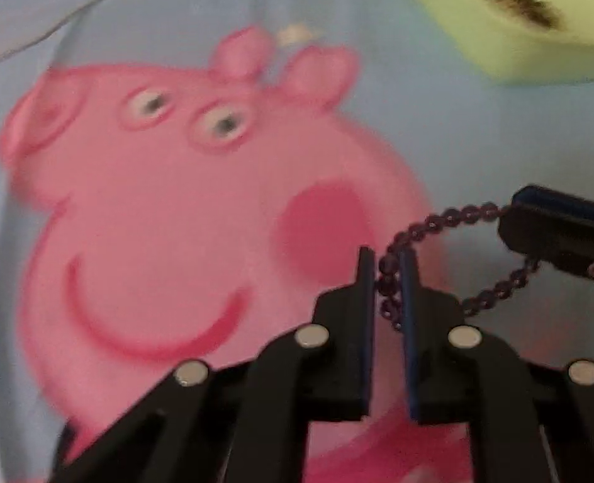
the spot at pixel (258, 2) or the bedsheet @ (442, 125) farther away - the spot at pixel (258, 2)
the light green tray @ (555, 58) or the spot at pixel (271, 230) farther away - the light green tray @ (555, 58)
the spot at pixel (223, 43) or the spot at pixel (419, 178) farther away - the spot at pixel (223, 43)
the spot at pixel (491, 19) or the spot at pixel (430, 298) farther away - the spot at pixel (491, 19)
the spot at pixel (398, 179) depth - 6.6 inches
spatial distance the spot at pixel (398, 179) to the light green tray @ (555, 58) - 5.3 inches
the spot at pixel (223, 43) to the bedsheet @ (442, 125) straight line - 5.4 inches
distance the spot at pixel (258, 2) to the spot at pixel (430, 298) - 9.4 inches
